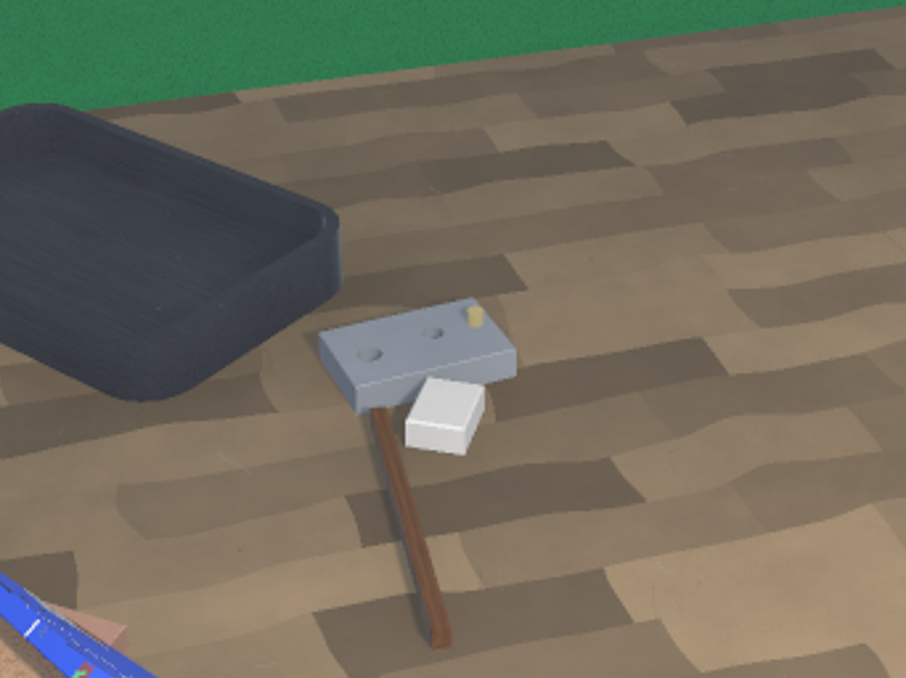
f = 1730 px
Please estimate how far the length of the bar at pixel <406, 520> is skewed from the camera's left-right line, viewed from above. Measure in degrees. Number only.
79
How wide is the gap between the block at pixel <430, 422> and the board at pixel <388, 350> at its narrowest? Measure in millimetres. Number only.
4
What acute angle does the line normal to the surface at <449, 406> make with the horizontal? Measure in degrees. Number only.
90
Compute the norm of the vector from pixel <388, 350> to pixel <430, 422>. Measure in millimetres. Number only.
66
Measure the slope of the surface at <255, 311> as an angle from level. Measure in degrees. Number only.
90
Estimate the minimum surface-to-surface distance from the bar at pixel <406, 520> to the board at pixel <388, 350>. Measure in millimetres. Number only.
11
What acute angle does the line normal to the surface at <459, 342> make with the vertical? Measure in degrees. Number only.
0
